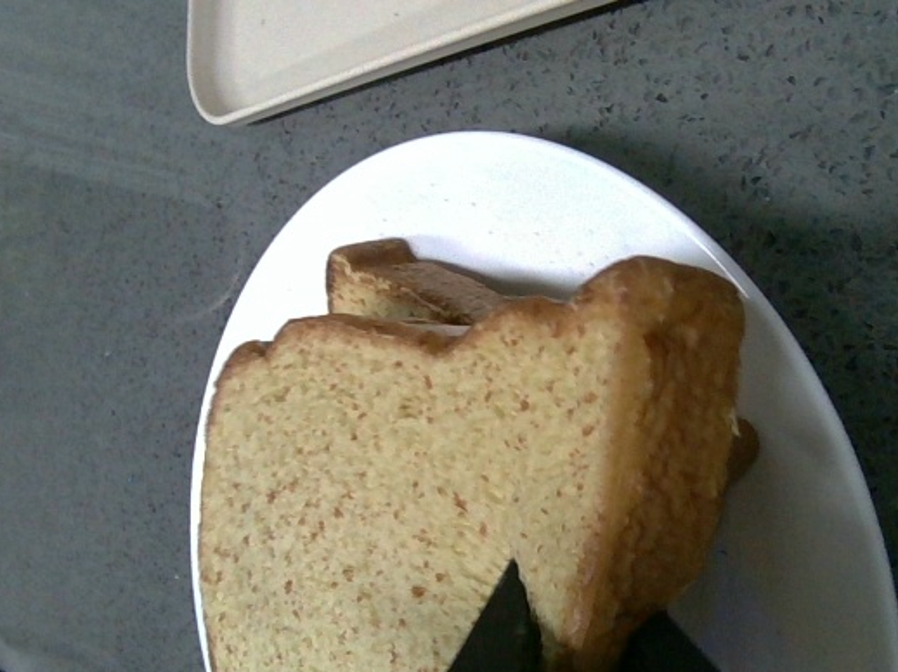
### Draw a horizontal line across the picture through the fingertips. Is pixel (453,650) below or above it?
below

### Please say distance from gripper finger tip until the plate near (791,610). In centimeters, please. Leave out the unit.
4.3

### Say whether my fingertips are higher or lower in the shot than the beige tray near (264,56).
lower

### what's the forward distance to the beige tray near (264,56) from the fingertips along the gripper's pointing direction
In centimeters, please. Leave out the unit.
22.3

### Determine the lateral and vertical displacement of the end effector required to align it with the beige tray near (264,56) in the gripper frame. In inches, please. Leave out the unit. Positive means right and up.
(-3.8, 2.4)

